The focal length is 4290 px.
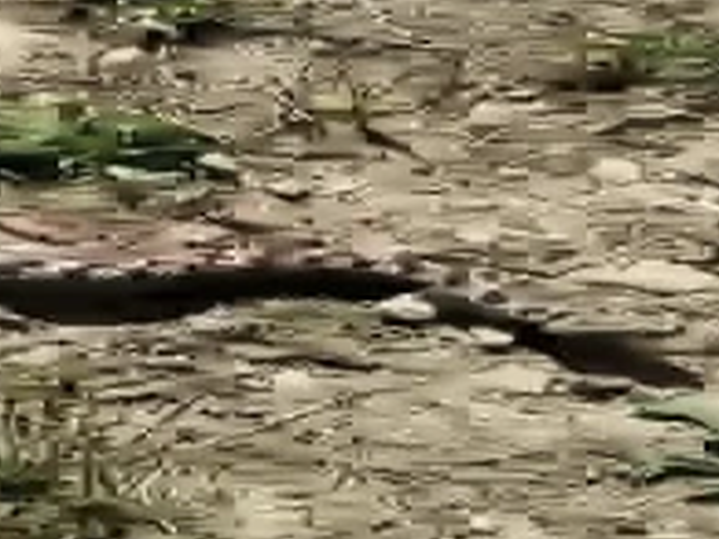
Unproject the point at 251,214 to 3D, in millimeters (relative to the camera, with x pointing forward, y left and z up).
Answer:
(4745, 120, 61)

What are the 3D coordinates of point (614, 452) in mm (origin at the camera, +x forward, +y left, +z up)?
(4134, -245, -176)

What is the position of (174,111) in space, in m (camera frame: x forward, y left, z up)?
(5.05, 0.22, 0.19)

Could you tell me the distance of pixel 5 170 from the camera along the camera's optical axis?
483 cm

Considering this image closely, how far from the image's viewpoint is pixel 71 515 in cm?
391

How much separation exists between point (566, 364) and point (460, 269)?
0.26 meters

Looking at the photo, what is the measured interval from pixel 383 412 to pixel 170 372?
8.9 inches

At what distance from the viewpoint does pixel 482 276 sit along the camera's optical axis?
455cm

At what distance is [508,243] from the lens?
468 centimetres

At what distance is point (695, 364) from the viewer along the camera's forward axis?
14.3 feet

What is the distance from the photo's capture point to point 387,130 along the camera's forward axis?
5.02 metres

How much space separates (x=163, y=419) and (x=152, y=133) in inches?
31.1

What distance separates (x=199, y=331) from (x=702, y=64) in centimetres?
104

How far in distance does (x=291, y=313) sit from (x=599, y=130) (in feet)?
2.28

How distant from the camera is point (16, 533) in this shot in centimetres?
387

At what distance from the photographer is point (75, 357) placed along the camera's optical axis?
431 centimetres

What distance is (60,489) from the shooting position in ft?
13.0

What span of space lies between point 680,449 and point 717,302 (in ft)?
1.32
